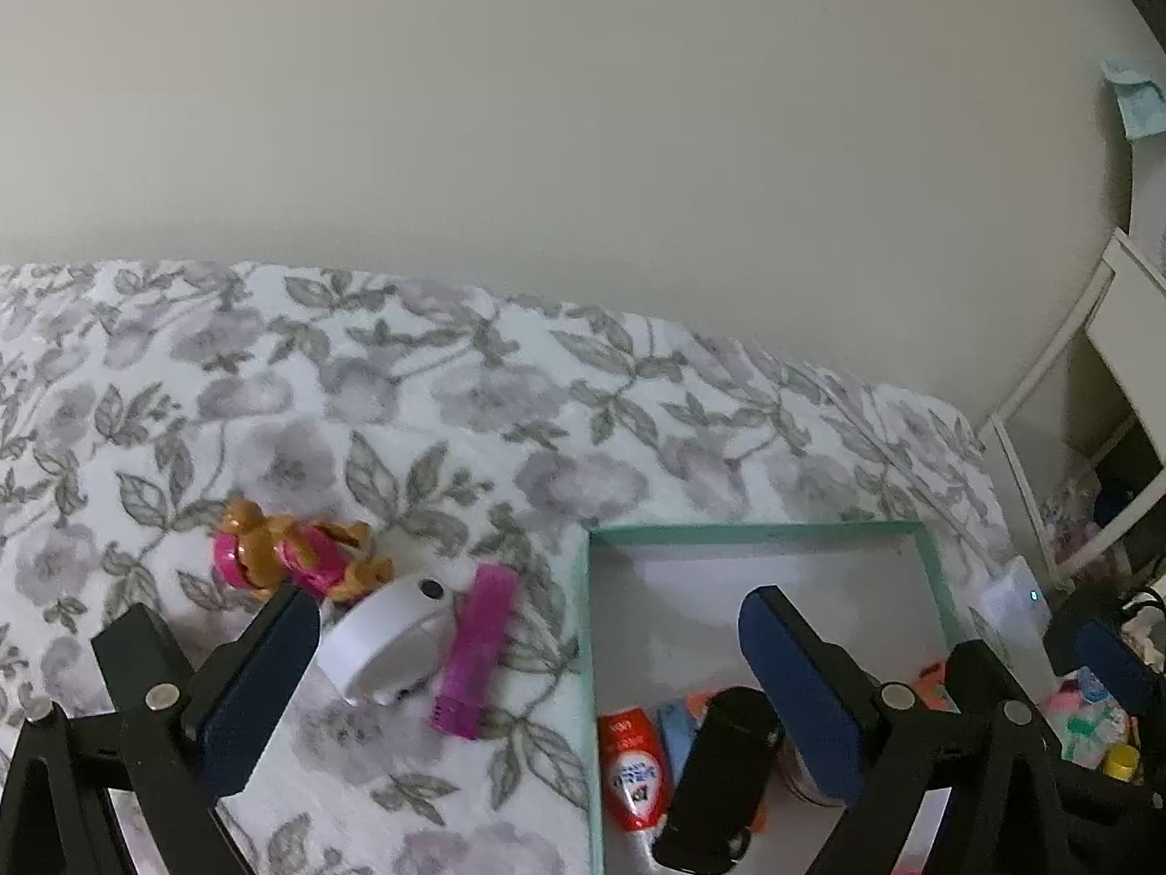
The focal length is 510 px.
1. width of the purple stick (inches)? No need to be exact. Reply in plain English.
From the image, the width of the purple stick is estimated at 1 inch.
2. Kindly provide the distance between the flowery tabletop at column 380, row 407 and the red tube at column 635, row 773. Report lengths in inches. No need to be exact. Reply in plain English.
distance from the flowery tabletop to the red tube is roughly 9 inches
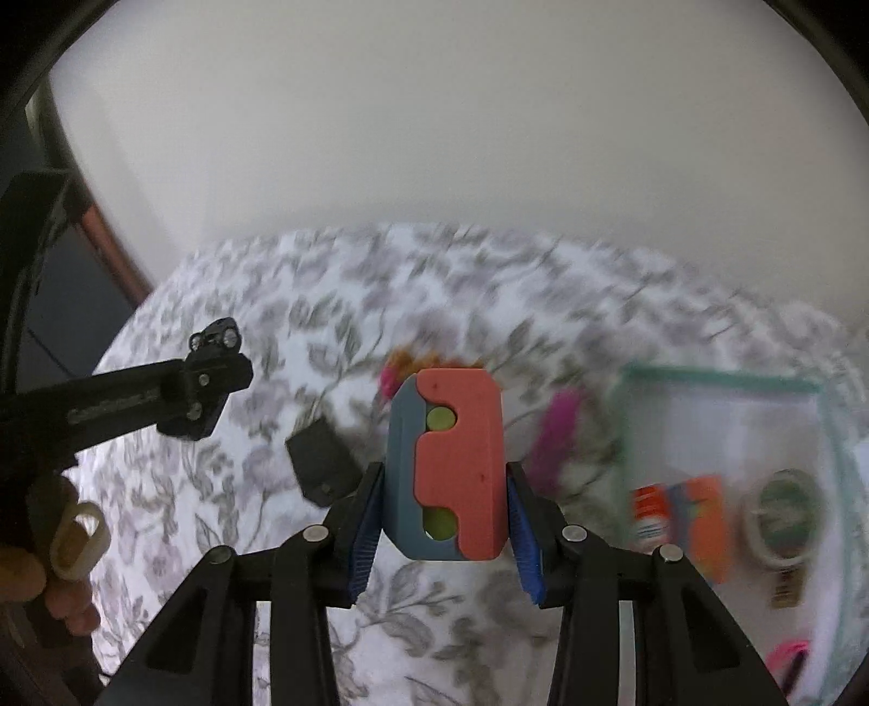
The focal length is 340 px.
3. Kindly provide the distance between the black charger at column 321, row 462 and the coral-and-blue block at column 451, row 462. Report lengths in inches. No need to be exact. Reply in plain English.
distance from the black charger to the coral-and-blue block is roughly 5 inches
